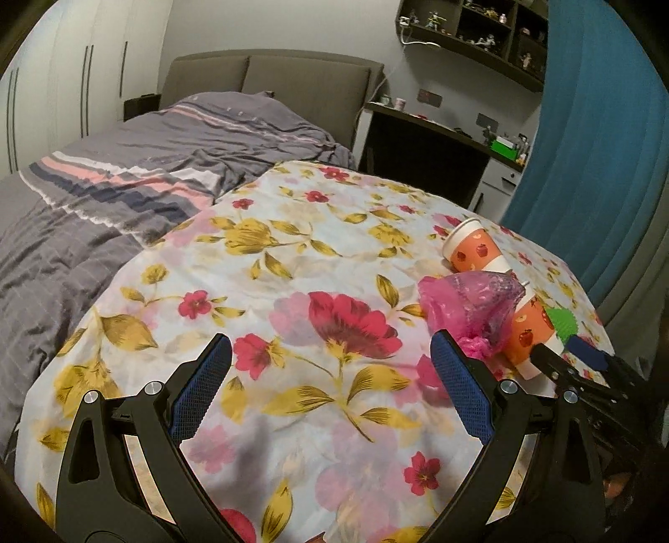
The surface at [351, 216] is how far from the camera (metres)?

0.359m

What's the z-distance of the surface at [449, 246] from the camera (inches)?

11.5in

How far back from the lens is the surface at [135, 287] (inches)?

6.8in

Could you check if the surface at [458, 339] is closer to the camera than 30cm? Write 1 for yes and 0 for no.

1

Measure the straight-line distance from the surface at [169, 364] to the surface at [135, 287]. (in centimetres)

8.5cm

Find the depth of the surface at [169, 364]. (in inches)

5.5in

